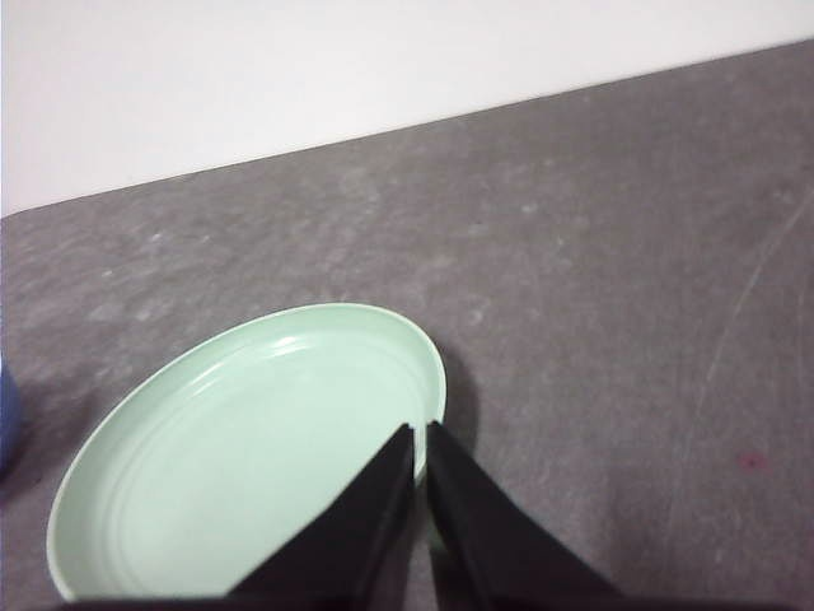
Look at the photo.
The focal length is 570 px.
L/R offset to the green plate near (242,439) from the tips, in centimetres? 9.7 cm left.
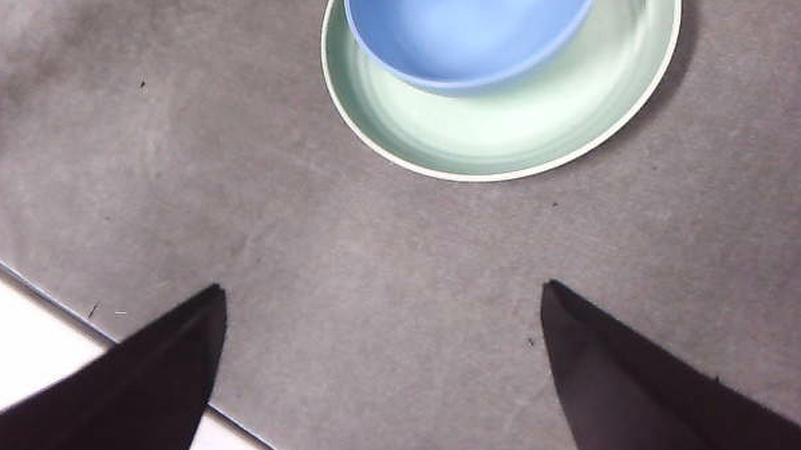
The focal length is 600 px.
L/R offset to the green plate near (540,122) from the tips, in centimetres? 8.7 cm right.
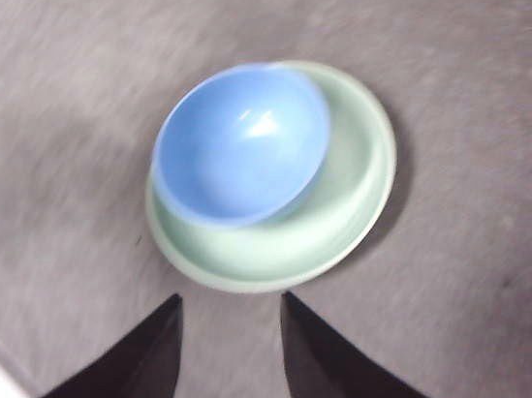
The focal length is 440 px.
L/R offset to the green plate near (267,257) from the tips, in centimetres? 2.9 cm right.
